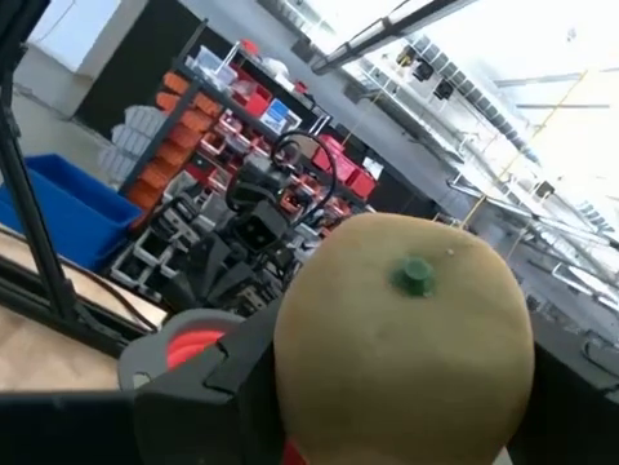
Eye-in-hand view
Q: Need the closer of the round olive-brown toy fruit at pixel (404, 339) and the surface at (387, 193) to the camera.
A: the round olive-brown toy fruit at pixel (404, 339)
Q: Need the farther of the surface at (201, 57) and the surface at (587, 301) from the camera.
A: the surface at (587, 301)
Q: Give me the range from the camera to the surface at (497, 371).
A: 0.06 metres
Q: What depth does the camera see the surface at (161, 102) at?
A: 2.55 metres
Q: Please tell me the depth of the surface at (363, 82) as seen from the camera.
A: 4.75 metres
